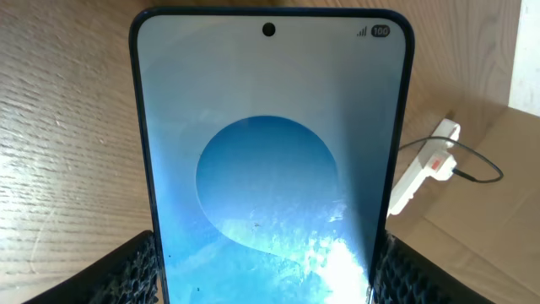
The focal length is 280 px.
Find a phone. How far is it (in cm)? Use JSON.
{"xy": [272, 84], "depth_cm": 7.1}
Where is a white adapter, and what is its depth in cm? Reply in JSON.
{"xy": [434, 164], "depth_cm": 48.4}
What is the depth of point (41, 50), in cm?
12.4
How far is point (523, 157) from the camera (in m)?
0.754
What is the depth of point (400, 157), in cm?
47.6
